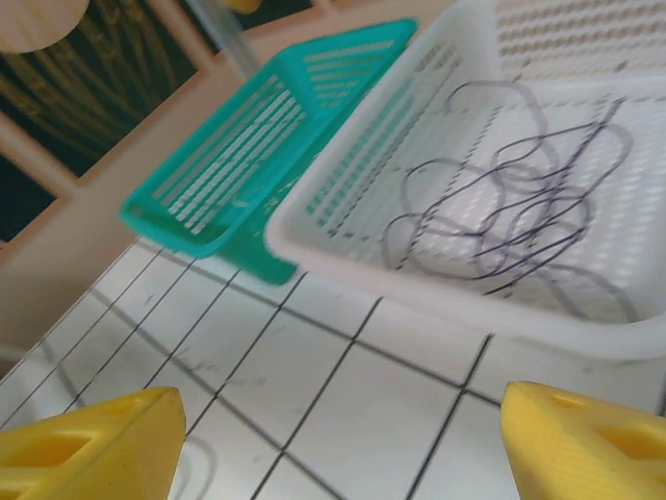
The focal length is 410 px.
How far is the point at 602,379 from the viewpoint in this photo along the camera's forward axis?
0.778 ft

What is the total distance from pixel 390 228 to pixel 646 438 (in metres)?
0.316

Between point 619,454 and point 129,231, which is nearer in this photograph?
point 619,454

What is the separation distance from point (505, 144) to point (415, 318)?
0.202 meters

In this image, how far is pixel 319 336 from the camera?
0.361 metres

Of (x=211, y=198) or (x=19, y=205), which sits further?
(x=19, y=205)

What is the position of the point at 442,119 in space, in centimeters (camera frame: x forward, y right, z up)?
(42.1, 11.3, 13.9)

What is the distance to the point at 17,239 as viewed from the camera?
0.646m

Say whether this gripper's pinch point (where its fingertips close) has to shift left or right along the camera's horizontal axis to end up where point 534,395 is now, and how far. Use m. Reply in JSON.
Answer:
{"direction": "right", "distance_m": 0.038}

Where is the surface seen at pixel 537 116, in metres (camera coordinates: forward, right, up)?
(0.401, 0.201, 0.136)

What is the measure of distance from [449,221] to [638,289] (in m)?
0.152

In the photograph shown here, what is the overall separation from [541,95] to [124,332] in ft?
1.823

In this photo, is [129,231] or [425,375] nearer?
[425,375]

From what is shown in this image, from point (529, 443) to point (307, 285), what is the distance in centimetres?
33.6

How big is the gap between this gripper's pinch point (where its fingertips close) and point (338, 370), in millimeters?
244

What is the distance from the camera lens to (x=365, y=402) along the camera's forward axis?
300 millimetres

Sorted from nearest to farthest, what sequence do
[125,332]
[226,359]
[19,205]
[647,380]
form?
[647,380], [226,359], [125,332], [19,205]

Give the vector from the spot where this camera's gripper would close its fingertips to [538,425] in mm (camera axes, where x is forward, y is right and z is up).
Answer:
(-16, 37, 2)

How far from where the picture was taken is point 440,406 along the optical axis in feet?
0.893

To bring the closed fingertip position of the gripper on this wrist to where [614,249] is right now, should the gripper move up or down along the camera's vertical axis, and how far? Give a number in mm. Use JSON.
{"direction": "up", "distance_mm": 38}

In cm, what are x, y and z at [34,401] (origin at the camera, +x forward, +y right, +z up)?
(51.8, -37.9, -18.7)

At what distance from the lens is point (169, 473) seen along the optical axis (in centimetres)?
8.7

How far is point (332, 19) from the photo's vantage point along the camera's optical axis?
65.7 cm

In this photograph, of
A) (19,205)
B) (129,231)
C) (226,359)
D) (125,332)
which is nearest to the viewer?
(226,359)

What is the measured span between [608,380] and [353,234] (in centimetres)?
20.8

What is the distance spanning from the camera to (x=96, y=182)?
708 mm

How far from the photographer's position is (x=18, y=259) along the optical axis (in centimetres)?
65.2
